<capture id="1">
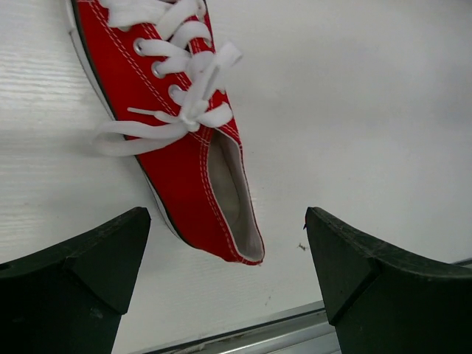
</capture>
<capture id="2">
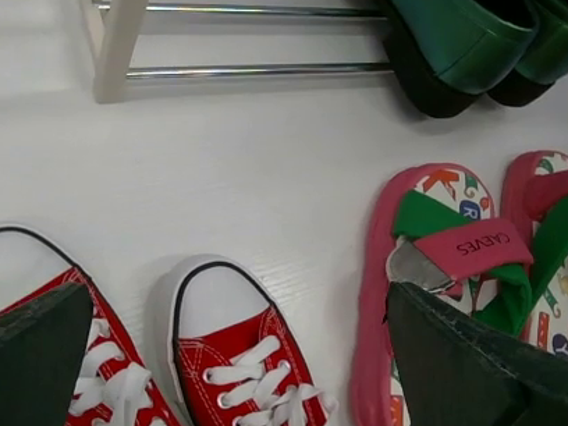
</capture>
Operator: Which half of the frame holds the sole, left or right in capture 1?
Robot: Left
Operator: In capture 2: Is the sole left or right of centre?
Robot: Right
